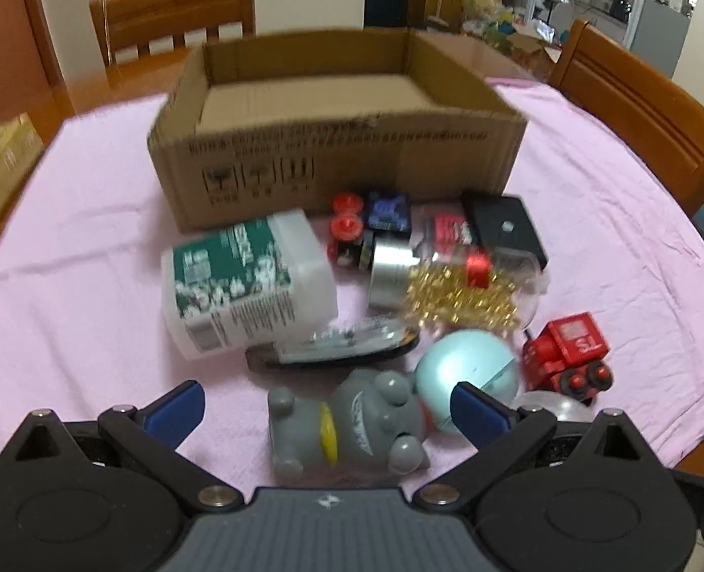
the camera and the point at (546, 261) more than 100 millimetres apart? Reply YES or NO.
YES
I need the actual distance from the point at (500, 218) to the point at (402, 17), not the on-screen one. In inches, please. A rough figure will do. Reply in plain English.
The segment joining the point at (500, 218) and the point at (402, 17) has a length of 162 inches.
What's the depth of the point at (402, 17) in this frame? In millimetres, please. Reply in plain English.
The point at (402, 17) is at a depth of 3233 millimetres.
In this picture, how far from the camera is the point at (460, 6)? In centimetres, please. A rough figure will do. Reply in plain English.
The range from the camera to the point at (460, 6) is 288 centimetres.
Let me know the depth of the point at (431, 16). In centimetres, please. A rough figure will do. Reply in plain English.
The point at (431, 16) has a depth from the camera of 299 centimetres.
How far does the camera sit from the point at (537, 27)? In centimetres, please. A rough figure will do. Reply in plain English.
In camera coordinates, the point at (537, 27) has a depth of 262 centimetres.
